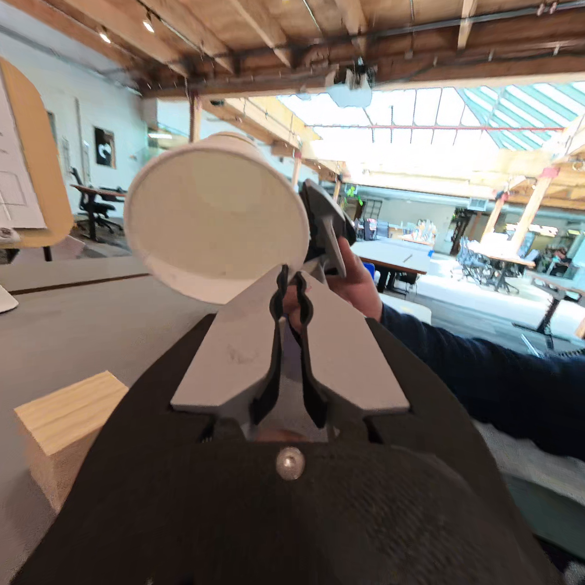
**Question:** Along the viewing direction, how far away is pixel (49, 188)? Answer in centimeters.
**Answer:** 33.4 cm

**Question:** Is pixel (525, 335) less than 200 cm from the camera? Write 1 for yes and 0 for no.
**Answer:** 0

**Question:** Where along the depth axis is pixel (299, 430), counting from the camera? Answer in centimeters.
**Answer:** 23.1 cm

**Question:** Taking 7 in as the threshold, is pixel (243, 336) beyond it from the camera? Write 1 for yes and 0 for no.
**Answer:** 0

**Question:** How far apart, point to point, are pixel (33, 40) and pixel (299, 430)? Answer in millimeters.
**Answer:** 7527 mm

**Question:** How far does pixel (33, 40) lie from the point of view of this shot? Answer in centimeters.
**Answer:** 425.9 cm

